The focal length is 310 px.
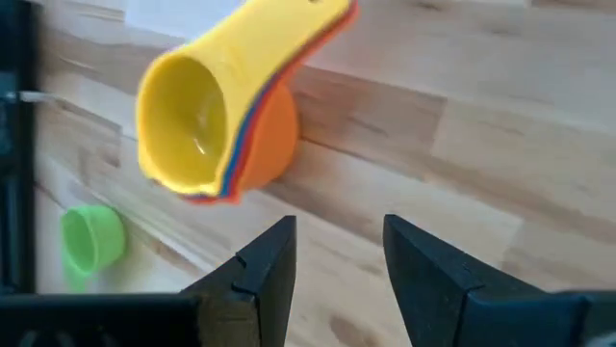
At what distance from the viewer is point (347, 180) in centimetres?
18.6

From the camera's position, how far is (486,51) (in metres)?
0.144

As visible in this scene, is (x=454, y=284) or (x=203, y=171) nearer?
(x=454, y=284)

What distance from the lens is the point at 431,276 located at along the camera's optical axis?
0.235 feet

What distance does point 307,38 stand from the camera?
0.415ft

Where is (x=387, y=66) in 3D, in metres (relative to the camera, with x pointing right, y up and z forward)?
(0.039, 0.058, 0.167)

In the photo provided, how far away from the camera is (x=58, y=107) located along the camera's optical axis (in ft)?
1.145

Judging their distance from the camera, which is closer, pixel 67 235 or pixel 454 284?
pixel 454 284

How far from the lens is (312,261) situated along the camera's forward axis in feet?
0.677

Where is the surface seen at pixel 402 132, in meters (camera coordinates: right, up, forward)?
(0.047, 0.023, 0.167)

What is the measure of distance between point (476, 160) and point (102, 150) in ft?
1.107

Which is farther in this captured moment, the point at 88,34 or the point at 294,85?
the point at 88,34

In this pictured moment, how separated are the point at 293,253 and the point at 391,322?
0.124 meters

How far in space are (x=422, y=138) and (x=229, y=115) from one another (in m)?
0.097

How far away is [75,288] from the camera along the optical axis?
15.17 inches

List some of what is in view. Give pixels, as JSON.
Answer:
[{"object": "green cup", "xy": [91, 236]}]

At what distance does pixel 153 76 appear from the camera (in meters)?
0.165

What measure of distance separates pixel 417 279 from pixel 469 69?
11.3 cm
